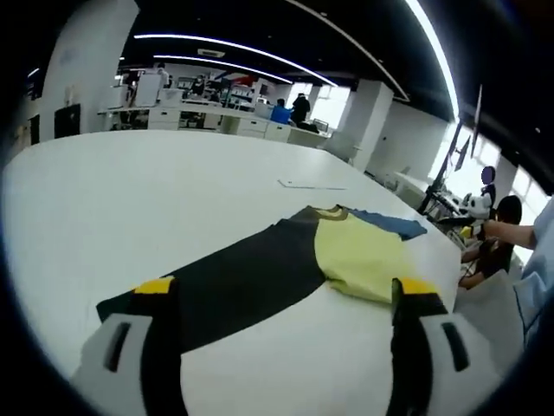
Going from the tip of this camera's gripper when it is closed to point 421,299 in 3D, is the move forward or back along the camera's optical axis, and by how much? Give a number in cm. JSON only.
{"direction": "back", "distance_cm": 6.0}

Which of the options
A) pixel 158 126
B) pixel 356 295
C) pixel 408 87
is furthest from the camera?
pixel 408 87

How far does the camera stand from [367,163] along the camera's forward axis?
4415 millimetres

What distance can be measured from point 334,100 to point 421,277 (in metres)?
5.85

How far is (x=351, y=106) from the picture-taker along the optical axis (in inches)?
156.66

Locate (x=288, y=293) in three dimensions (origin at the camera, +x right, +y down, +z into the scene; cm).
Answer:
(0.6, 12.1, 22.6)

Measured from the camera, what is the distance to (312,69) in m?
4.26

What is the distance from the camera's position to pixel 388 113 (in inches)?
164.08

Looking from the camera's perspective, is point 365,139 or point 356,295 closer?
point 356,295

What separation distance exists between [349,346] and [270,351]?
0.337 feet

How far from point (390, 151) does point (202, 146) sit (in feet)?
16.55

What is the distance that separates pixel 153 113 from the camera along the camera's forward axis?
1.41 m

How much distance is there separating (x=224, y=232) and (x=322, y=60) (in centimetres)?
504.9

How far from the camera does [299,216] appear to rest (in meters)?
0.41

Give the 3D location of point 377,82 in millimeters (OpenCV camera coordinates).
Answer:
(2269, -2941, 3280)

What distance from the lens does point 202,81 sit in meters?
3.92

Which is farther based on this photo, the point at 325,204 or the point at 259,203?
the point at 325,204

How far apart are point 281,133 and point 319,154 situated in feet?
4.87

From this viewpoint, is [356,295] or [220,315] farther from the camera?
[356,295]

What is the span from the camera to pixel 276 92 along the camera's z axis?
618.8cm

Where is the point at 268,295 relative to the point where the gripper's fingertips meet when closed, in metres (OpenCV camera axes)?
(-0.018, 0.068, 0.090)

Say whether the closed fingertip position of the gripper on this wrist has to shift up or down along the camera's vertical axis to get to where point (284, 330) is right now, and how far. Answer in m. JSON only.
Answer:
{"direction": "down", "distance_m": 0.098}

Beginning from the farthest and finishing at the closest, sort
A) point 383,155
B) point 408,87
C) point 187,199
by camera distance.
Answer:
point 383,155 → point 408,87 → point 187,199

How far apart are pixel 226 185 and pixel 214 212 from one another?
0.408ft

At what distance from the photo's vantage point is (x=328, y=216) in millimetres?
434

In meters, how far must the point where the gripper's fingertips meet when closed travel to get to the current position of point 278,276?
0.14

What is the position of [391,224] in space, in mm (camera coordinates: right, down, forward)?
(358, 67, 533)
